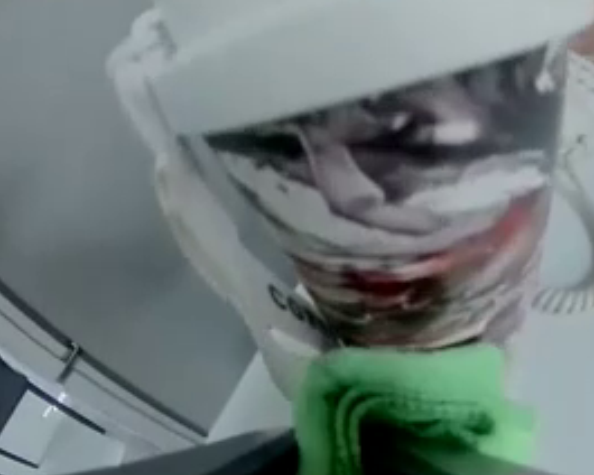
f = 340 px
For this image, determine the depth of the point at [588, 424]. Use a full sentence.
The point at [588, 424] is at a depth of 4.5 inches.
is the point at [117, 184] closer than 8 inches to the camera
no
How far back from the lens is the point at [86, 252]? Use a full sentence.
In camera coordinates, the point at [86, 252] has a depth of 17.9 inches.
